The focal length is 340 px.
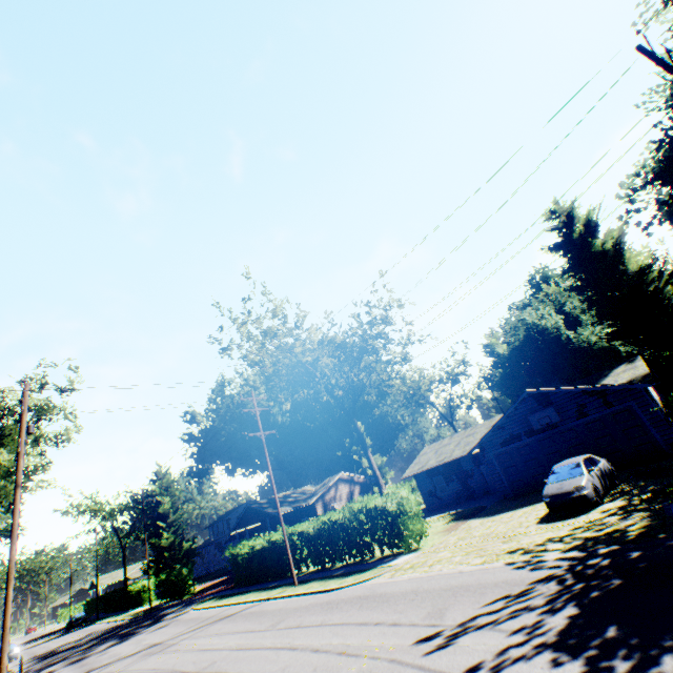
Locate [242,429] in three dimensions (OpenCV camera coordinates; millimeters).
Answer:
(-18792, 18582, 67188)

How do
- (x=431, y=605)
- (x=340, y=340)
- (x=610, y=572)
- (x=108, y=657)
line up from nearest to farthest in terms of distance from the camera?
(x=610, y=572), (x=431, y=605), (x=108, y=657), (x=340, y=340)

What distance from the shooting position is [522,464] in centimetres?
2241

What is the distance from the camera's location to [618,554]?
8273 mm

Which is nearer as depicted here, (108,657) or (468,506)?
(108,657)

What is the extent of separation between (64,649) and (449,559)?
38.4m

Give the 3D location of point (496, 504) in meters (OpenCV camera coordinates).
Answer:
(10.49, 10.97, 22.02)

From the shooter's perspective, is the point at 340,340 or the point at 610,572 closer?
the point at 610,572

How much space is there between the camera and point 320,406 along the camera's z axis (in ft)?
203

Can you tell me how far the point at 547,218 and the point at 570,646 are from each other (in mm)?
42989

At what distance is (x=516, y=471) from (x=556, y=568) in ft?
50.7

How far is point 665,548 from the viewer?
7.76 metres

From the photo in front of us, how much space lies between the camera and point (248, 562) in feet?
88.7

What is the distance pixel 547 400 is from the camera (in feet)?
71.0

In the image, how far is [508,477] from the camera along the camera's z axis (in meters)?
22.9

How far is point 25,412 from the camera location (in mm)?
14352

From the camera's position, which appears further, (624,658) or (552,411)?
(552,411)

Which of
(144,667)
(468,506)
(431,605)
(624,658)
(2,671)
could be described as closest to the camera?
(624,658)

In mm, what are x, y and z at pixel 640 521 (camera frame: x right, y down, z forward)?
(8870, 5377, 9805)

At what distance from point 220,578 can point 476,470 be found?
1391 inches

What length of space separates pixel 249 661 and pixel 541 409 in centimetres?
2037

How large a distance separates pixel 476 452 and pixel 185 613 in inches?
1018

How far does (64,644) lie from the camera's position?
112 ft
